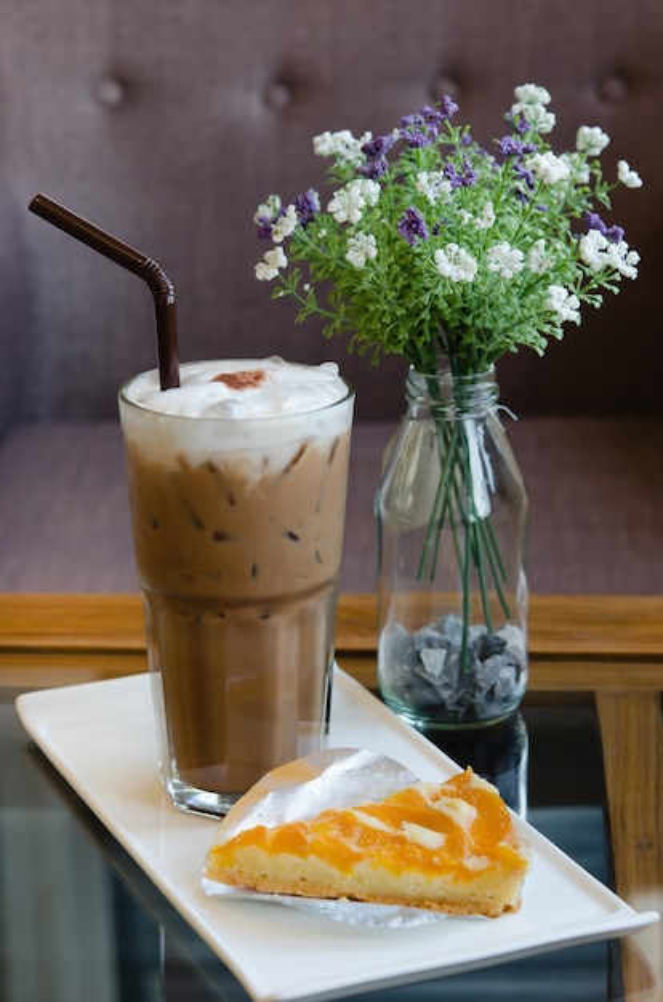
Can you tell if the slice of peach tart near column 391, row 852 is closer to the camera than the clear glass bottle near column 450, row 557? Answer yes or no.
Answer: yes
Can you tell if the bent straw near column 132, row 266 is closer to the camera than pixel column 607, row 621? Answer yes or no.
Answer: yes
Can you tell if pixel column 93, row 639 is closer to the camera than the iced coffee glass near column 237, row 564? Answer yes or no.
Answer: no
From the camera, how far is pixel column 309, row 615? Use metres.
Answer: ~0.872 m
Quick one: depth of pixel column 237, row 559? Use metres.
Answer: ~0.844 m
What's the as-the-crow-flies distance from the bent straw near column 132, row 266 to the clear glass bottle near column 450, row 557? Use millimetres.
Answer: ~194 mm
